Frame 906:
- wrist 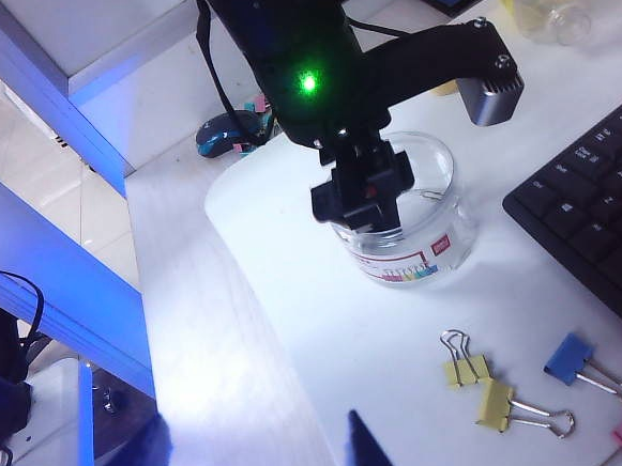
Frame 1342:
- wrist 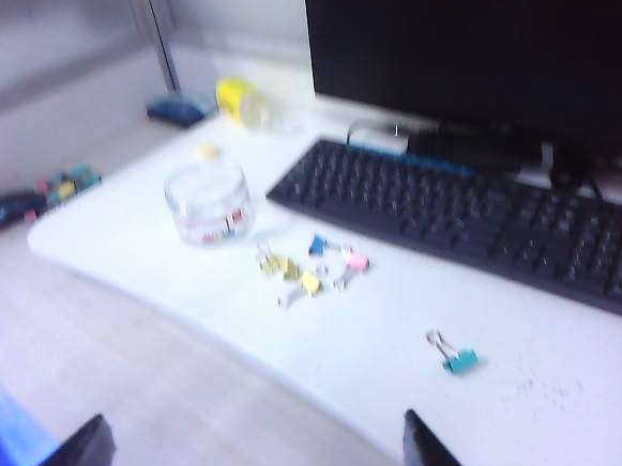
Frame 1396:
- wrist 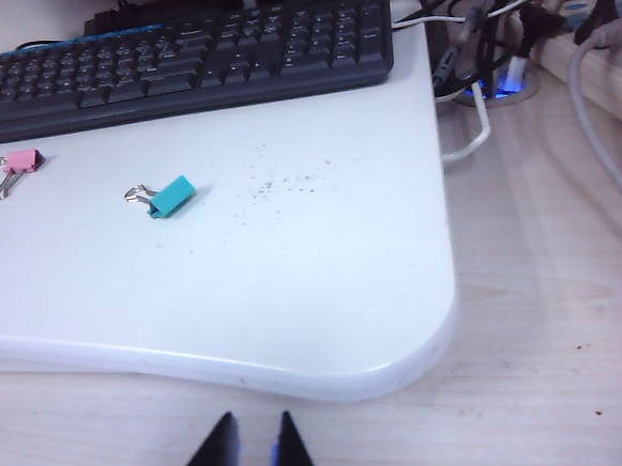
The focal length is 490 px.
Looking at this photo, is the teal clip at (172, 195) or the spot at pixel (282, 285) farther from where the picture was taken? the teal clip at (172, 195)
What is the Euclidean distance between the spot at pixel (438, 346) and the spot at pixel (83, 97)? 34.2 centimetres
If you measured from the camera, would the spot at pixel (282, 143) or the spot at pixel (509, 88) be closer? the spot at pixel (282, 143)
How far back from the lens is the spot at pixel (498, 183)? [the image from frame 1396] 33.5 centimetres
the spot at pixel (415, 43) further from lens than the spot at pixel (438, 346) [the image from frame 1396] yes
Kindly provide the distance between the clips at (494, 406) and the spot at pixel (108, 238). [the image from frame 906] 202.8 centimetres
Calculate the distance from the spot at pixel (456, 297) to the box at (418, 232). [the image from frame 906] 6.4 centimetres
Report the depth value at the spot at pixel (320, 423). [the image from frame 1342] 46.1 centimetres
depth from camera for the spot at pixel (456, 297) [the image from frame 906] 34.3 centimetres
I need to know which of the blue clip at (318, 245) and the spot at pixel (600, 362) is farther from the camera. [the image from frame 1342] the blue clip at (318, 245)
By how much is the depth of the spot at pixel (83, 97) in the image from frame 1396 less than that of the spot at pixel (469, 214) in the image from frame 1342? 16.1 centimetres
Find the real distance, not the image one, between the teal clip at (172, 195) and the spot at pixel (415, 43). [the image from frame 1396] 24.4 centimetres
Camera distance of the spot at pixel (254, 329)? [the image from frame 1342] 48.7 centimetres
